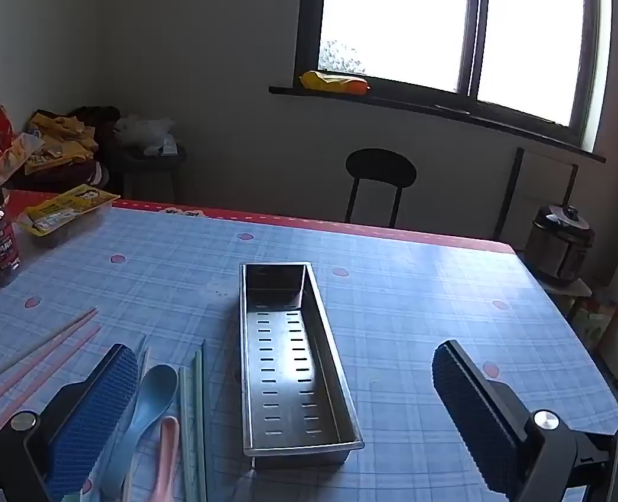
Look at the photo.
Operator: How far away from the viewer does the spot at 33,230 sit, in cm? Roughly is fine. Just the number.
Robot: 47
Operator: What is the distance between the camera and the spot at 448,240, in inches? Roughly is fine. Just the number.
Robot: 28
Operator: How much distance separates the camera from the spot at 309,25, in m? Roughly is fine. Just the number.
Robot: 1.20
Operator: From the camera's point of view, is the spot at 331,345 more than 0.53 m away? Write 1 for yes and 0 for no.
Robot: 0
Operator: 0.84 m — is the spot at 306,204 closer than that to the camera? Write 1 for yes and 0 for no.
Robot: 0
